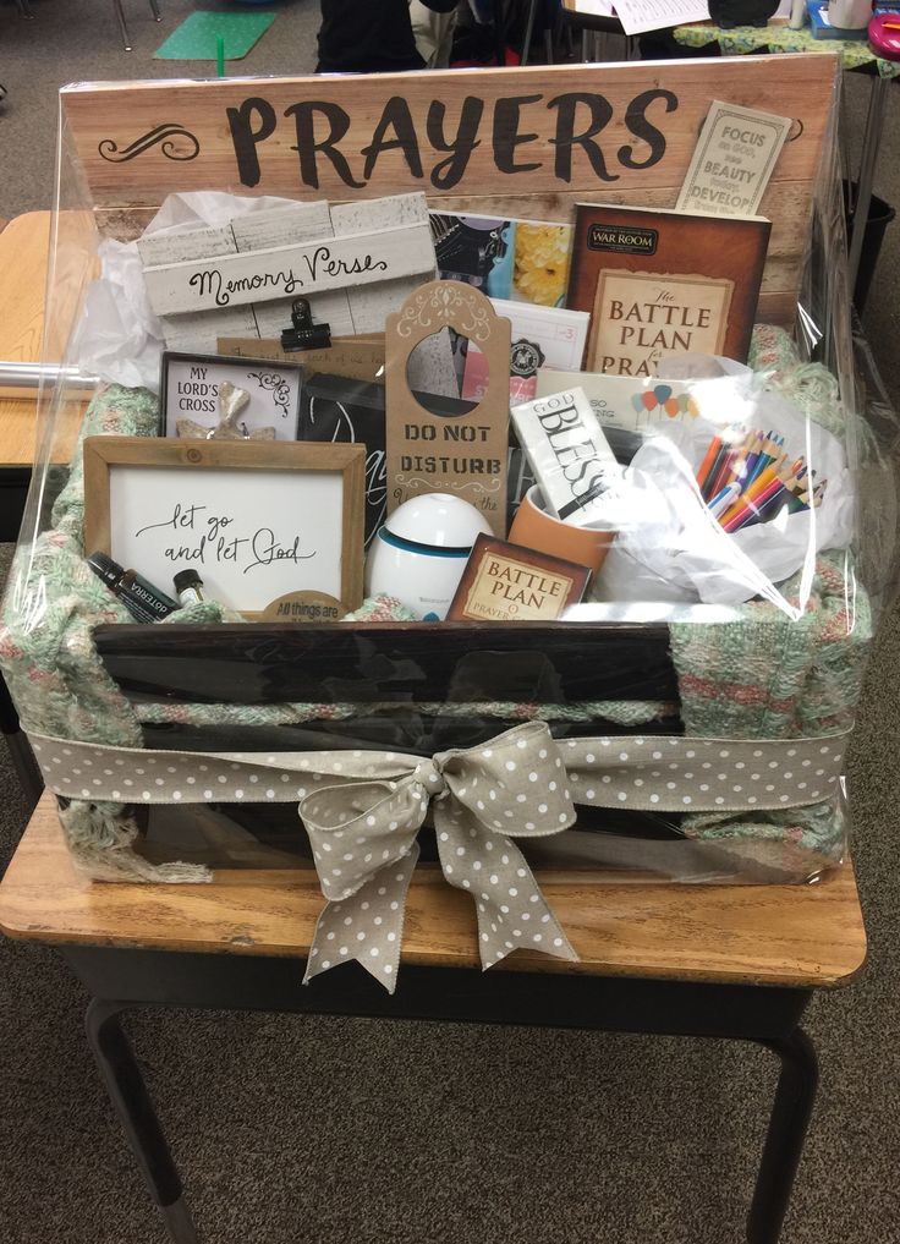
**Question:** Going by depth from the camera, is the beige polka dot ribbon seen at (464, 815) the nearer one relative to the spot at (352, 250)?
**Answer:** yes

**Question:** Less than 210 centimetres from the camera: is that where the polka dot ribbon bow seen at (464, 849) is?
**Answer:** yes

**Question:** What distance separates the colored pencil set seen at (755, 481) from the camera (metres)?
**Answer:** 1.029 metres or so.

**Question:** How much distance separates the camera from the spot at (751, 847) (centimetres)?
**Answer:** 97.9 centimetres or so.

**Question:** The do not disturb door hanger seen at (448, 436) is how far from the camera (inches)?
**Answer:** Estimated at 43.6 inches.

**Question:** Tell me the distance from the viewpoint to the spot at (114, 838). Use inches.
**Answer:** Its depth is about 39.1 inches.

